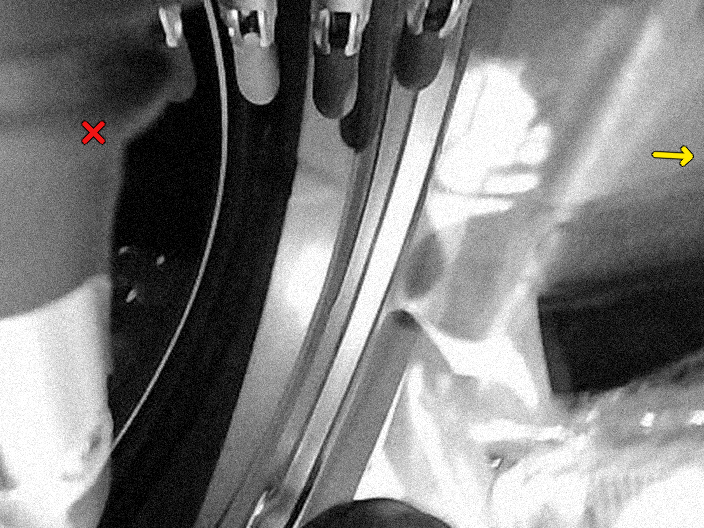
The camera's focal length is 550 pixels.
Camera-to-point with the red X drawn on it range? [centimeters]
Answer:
5.0
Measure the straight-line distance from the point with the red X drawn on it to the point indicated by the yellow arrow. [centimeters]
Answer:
63.0
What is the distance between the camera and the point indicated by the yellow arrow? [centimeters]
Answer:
57.4
